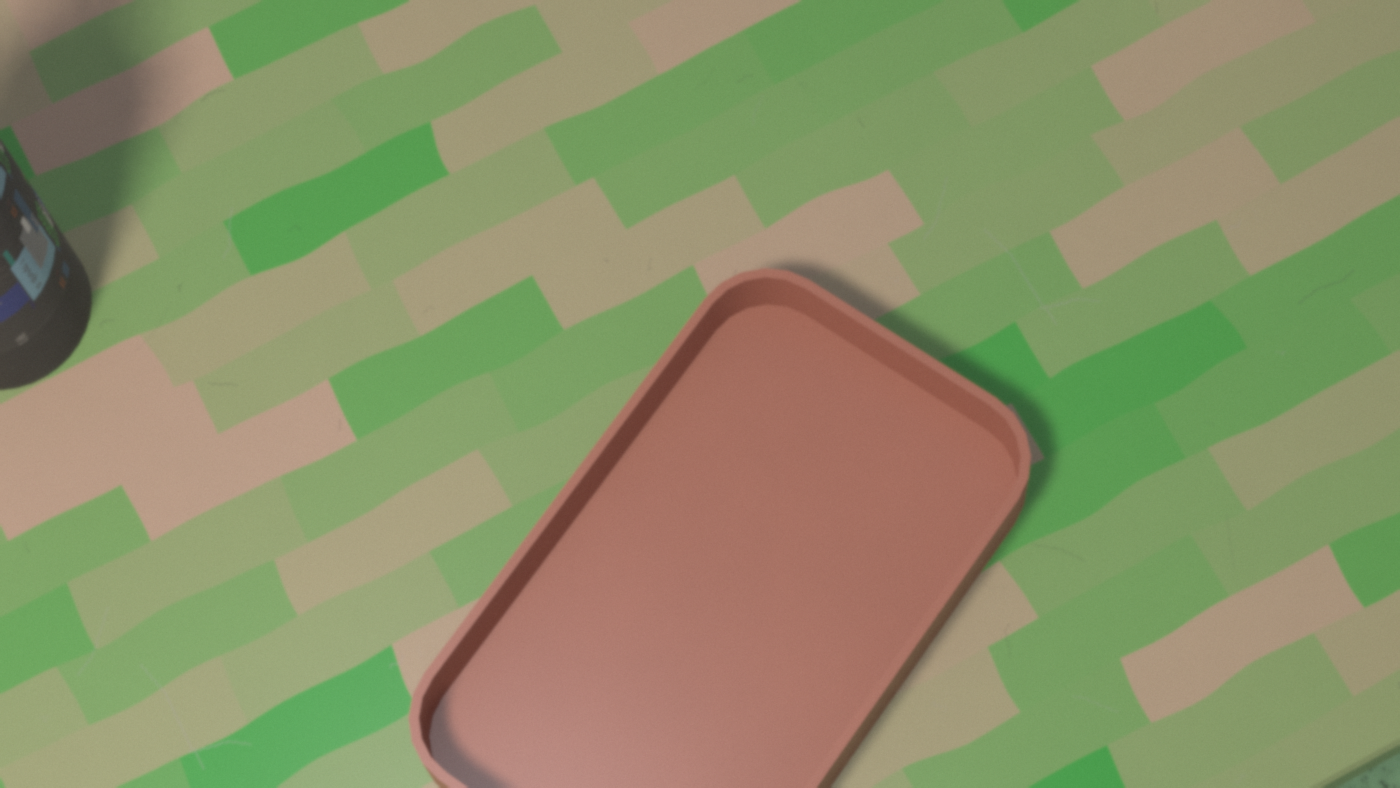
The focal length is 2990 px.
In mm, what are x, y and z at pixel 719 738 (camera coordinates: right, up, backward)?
(8, -139, -1210)

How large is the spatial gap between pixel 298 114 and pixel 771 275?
0.760 ft

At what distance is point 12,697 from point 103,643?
43mm

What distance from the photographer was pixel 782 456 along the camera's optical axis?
4.099ft

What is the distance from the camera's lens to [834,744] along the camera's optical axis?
1175 millimetres

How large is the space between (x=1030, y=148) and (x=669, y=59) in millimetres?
163

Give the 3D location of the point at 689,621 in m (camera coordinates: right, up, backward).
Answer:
(-0.004, -0.093, -1.228)

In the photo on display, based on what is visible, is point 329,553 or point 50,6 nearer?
point 329,553

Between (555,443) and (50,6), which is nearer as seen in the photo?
(555,443)

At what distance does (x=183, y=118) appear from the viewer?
1.32 metres

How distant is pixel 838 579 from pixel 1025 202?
18.7 centimetres

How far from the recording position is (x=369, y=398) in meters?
1.27

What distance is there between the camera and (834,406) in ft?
4.12

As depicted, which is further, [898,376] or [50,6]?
[50,6]

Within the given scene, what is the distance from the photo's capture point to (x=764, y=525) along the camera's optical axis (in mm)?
1240

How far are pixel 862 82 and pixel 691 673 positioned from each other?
27.6 cm

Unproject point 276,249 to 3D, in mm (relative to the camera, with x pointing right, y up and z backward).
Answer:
(-184, 63, -1297)

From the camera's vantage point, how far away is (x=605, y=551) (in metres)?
1.24

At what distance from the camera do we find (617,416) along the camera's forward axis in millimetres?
1226

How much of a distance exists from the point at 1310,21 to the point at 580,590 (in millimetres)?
406

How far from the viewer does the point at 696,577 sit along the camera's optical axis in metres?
1.23
